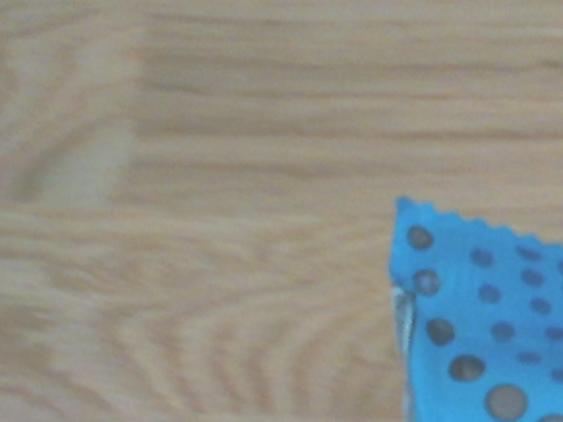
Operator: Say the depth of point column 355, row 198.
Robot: The camera is 28.7 cm from point column 355, row 198.
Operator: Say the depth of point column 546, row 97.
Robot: The camera is 29.8 cm from point column 546, row 97.
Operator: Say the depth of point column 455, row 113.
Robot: The camera is 29.4 cm from point column 455, row 113.
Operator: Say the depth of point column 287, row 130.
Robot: The camera is 28.9 cm from point column 287, row 130.
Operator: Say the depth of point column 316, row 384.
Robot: The camera is 27.9 cm from point column 316, row 384.
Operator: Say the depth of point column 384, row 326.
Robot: The camera is 28.3 cm from point column 384, row 326.
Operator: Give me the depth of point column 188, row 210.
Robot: It's about 28.3 cm away.
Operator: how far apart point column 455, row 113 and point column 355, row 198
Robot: Close to 3.3 cm.
